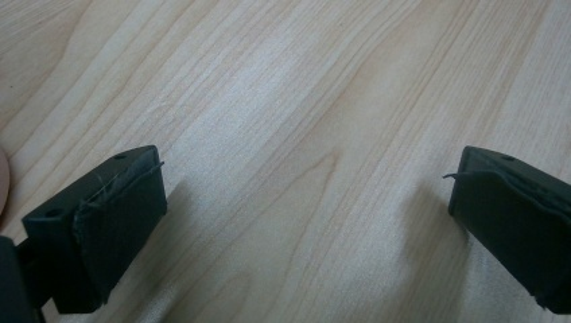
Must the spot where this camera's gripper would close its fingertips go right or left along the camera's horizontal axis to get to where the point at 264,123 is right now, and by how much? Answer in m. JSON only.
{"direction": "left", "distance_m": 0.018}

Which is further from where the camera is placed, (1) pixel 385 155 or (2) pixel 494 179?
(1) pixel 385 155

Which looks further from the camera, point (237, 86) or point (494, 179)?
point (237, 86)

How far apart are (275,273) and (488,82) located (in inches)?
4.35

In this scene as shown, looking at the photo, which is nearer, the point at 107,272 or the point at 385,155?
the point at 107,272

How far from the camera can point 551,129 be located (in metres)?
0.109

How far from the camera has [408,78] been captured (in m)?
0.117

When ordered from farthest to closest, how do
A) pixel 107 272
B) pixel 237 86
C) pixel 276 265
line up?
pixel 237 86, pixel 276 265, pixel 107 272

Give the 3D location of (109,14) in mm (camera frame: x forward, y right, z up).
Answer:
(129, -78, 66)

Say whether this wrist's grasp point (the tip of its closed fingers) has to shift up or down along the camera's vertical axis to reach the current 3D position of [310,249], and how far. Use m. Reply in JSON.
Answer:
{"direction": "down", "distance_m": 0.026}

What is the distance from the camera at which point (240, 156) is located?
0.103 metres

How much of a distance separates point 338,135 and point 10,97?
126mm

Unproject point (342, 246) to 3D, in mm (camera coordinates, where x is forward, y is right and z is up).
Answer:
(92, 18, -27)

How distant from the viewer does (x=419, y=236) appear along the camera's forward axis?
0.093 meters

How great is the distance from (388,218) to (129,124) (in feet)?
0.320

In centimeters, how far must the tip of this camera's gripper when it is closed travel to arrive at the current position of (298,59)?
4.5

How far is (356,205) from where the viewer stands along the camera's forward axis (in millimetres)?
97

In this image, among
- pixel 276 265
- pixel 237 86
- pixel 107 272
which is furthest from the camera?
pixel 237 86

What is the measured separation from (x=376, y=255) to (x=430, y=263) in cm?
1.7

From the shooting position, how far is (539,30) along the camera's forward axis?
5.02 inches

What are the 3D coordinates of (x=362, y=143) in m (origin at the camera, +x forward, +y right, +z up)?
(0.106, 0.028, 0.007)

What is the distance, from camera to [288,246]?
0.300ft

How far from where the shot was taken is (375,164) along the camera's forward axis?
4.03 inches

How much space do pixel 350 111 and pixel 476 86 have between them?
0.053 m

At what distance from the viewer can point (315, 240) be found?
0.303 ft

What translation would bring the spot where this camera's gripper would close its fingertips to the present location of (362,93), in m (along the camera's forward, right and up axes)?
(0.002, 0.020, 0.029)

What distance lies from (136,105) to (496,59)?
147 millimetres
